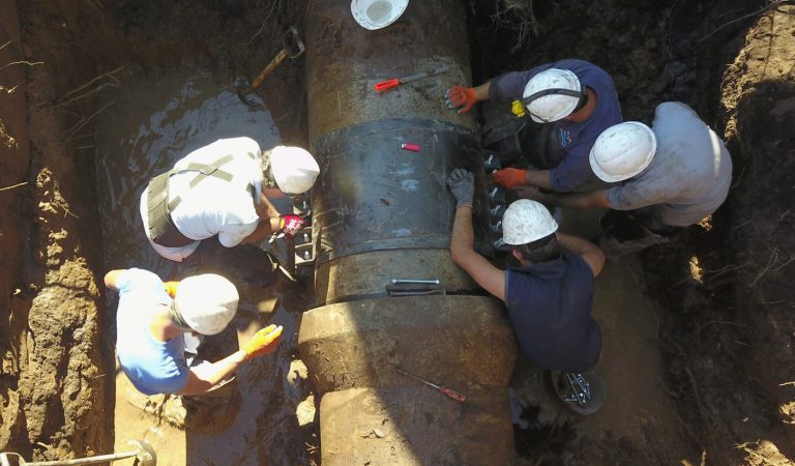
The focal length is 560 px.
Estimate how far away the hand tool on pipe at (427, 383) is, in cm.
307.2
